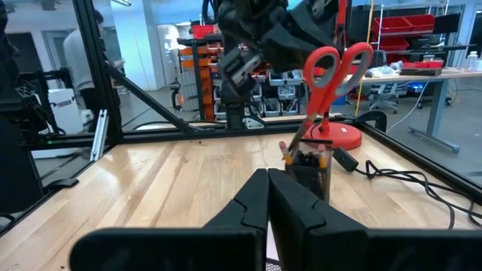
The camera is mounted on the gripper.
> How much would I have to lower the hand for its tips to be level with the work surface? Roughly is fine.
20 cm
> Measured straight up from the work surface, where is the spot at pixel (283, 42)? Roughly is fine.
25 cm
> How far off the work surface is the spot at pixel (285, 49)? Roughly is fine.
24 cm
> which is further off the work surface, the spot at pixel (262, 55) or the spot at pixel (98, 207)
the spot at pixel (262, 55)
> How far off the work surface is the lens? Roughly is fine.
25 cm
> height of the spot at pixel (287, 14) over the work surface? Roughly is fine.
28 cm
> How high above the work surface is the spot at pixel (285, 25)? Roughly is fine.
27 cm
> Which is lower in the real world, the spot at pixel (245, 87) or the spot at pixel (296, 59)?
the spot at pixel (245, 87)
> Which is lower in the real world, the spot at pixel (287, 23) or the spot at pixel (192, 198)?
the spot at pixel (192, 198)
